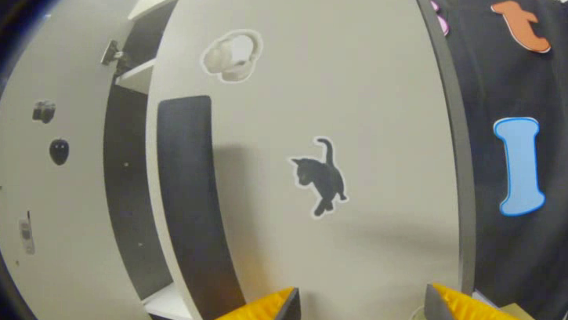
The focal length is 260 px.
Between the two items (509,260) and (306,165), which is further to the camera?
(509,260)

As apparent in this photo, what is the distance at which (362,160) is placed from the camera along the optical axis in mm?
175

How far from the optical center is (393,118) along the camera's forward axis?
0.592 feet

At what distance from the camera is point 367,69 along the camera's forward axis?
18.4 cm

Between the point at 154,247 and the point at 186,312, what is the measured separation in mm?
163

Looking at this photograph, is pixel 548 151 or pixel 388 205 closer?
pixel 388 205

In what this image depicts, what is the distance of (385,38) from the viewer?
0.621ft

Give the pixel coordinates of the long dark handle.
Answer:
(189, 203)

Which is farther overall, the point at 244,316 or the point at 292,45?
the point at 292,45

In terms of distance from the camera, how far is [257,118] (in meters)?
0.173

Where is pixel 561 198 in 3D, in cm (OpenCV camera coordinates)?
(78.5, 10.4, 38.0)

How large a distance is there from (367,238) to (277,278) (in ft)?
0.247

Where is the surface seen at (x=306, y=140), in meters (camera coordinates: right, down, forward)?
(0.015, -0.016, 0.174)

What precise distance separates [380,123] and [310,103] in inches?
2.19

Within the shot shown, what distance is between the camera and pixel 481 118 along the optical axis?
0.507 m

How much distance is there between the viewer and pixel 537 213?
0.421 meters

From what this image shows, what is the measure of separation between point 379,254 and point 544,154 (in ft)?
2.276

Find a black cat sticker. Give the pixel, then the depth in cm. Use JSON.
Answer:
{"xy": [320, 176], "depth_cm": 17.3}

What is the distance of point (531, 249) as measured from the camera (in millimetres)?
419
